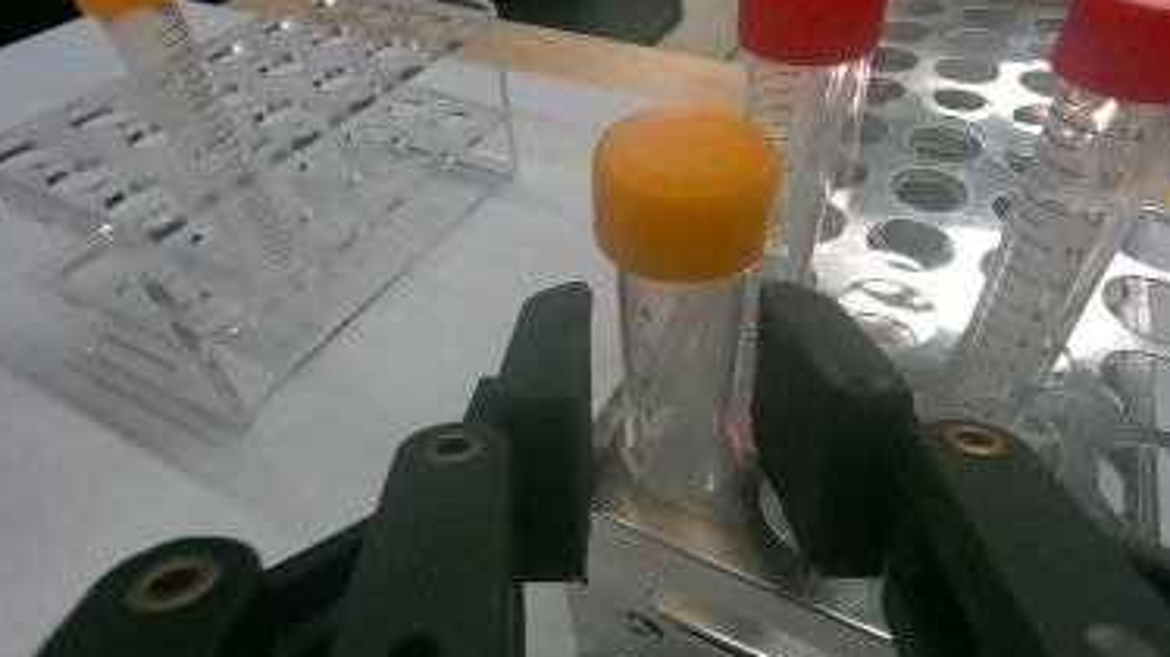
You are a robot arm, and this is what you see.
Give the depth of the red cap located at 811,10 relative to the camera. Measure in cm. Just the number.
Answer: 9
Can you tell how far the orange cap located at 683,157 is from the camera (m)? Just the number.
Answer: 0.07
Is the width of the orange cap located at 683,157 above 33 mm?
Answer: No
